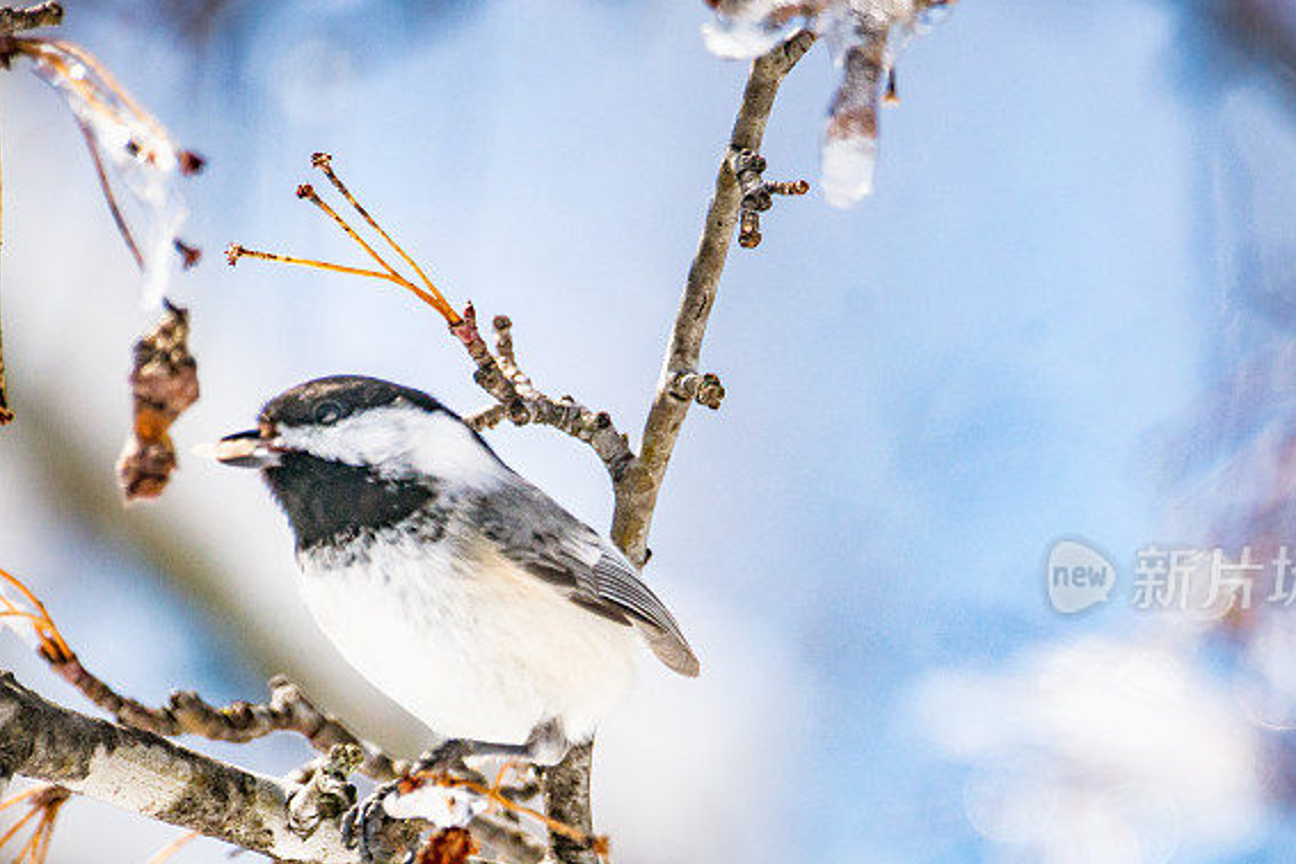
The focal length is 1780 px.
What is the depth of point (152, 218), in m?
0.237
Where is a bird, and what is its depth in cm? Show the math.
Location: (453, 572)
Endpoints: (266, 403), (609, 709)
Size in the image = √((609 − 266)² + (709 − 403)²) = 460 px
Real size ≈ 8.7 cm
Distance = focal length × real size ÷ size in the image = 1780 × 8.7 ÷ 460 = 33.7 cm
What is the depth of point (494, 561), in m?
0.338
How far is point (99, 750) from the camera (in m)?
0.290
